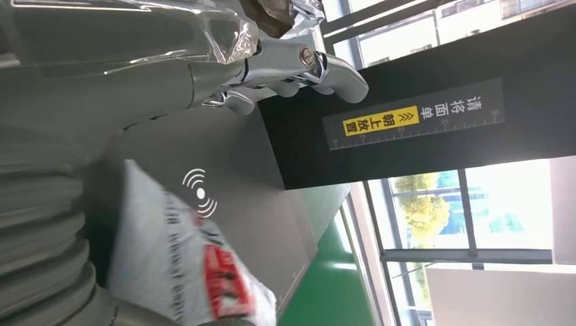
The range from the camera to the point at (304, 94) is 14.4 inches.
